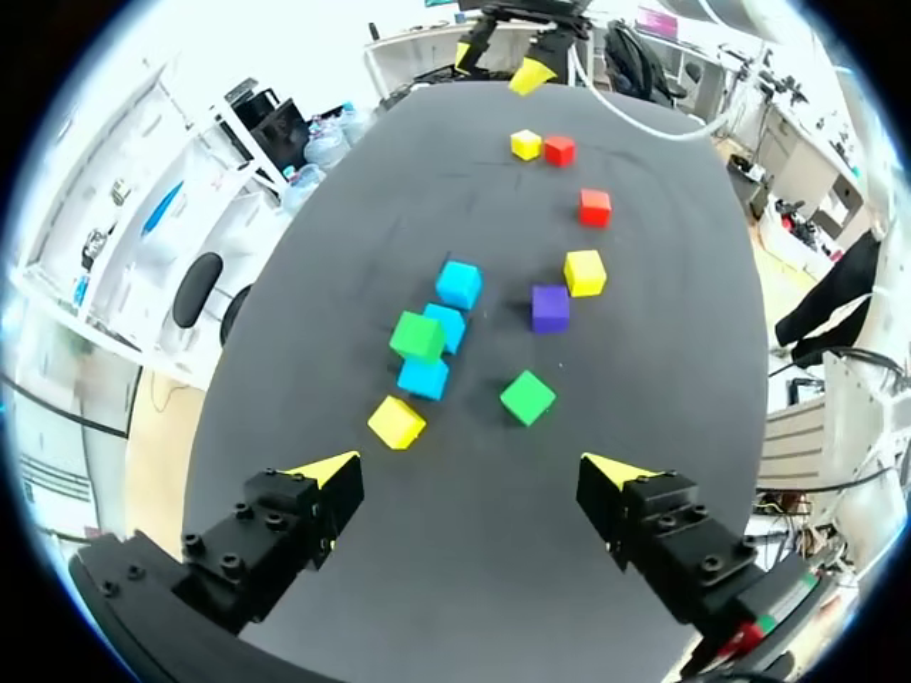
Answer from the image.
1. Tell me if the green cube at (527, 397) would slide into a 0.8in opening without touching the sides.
No.
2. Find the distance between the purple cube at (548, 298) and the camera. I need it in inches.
9in.
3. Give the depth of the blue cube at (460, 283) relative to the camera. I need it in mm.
258mm.
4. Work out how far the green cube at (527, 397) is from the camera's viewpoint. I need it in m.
0.21m.
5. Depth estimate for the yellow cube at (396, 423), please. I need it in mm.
225mm.
